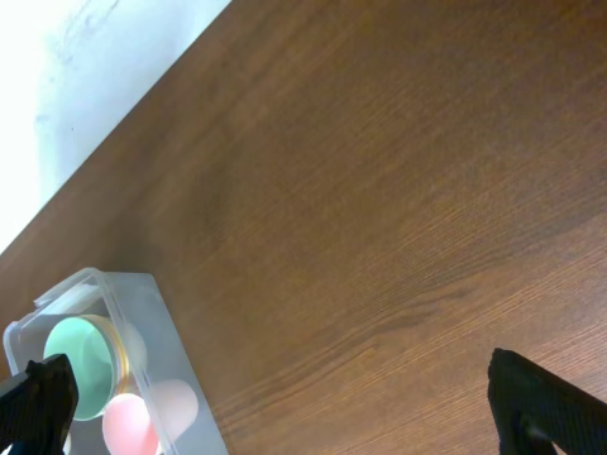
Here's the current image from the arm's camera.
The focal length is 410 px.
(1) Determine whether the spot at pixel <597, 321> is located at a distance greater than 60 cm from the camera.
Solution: No.
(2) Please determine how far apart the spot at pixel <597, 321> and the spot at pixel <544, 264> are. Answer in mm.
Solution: It's about 57 mm.
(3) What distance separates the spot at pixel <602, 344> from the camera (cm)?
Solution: It's 34.3 cm away.
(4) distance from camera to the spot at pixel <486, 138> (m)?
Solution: Maybe 0.381 m.
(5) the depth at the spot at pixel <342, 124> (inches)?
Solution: 17.0 in or so.
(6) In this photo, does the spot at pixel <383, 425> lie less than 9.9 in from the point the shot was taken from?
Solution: No.
